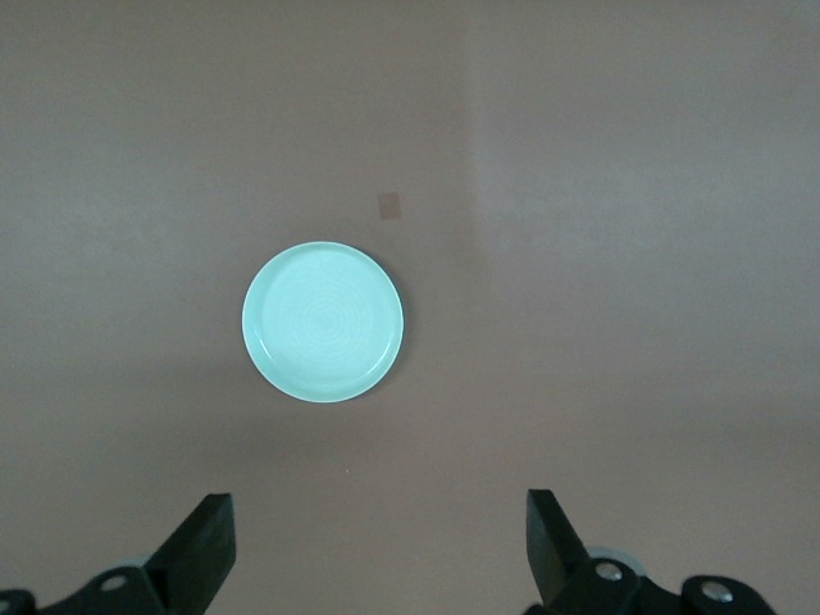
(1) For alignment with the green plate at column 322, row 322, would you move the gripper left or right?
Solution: left
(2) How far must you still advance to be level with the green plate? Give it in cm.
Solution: 42.0
